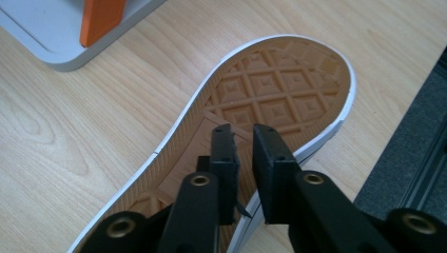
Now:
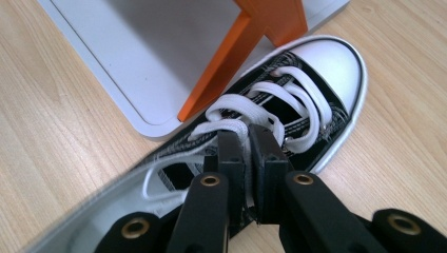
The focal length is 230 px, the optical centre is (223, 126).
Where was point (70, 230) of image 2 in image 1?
out of view
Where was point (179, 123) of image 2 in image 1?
[84, 49]
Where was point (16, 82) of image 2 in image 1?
out of view
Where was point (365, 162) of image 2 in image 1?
hidden
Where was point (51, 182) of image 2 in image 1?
out of view
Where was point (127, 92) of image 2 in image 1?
[25, 25]
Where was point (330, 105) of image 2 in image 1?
moved
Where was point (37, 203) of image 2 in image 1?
out of view
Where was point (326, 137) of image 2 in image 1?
moved
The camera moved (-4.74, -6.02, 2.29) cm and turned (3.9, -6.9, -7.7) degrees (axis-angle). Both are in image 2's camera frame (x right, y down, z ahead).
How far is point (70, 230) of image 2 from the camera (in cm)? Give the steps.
Same point in image 1: out of view, so can't triangulate
Estimated depth ≈ 15.2 cm
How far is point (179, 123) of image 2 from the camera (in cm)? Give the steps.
Same point in image 1: (84, 49)
Lens distortion: small
Without the rotation = (84, 49) rotated by (-3.9, 6.9, 7.7) degrees = (131, 55)
Shift in y = 55 - 123 = -68 px
Pixels from centre = 55 - 126 = -71 px
Depth = (focal length * move down - pixels from centre * move ahead) / shift = (230 * (-6.02) - (-71) * 2.29) / (-68) = (-1384.6 - (-162.59)) / (-68) = -1222.01 / (-68) = 18.0 cm
